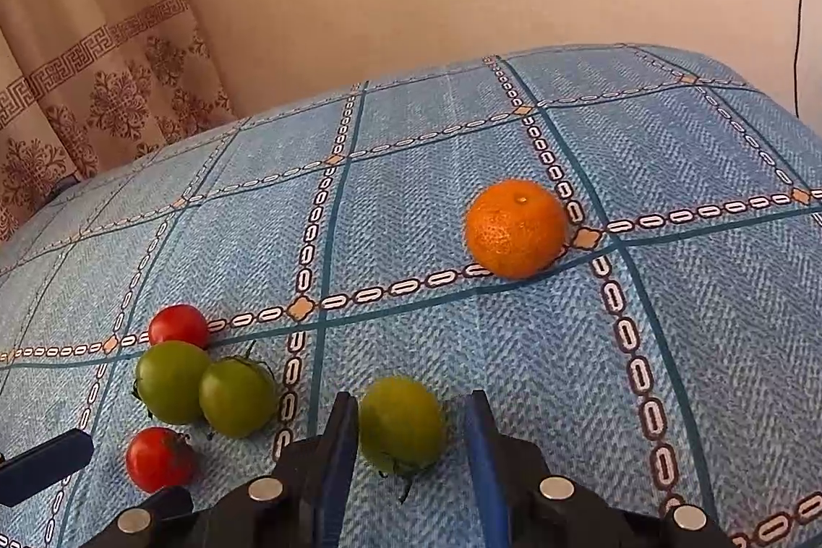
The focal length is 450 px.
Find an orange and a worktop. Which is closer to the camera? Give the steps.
Orange: pixel (516, 236), depth ≈ 15.5 cm
Worktop: pixel (739, 363), depth ≈ 11.8 cm
Compare the depths: 11.8 < 15.5
Answer: worktop
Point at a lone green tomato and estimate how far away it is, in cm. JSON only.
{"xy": [401, 424], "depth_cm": 11.6}
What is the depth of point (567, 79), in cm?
28.3
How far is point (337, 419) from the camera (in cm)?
10.6
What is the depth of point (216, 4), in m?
0.802
